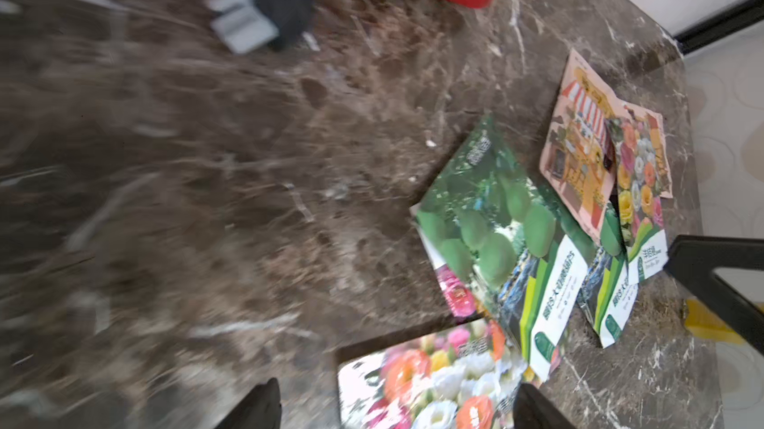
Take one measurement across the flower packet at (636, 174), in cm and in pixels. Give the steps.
Actual size: about 17.6 cm
Edges: (629, 117), (649, 276)
Size in the image = sqrt((649 - 629)^2 + (276 - 117)^2) = 160 px
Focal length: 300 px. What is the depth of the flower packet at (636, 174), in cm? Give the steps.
Distance = focal length * actual size / size in the image = 300 * 17.6 / 160 = 33.0 cm
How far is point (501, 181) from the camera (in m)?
0.239
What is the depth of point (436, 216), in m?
0.204
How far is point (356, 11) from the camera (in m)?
0.195
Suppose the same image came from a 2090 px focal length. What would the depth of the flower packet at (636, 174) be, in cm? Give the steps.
Distance = focal length * actual size / size in the image = 2090 * 17.6 / 160 = 229.9 cm
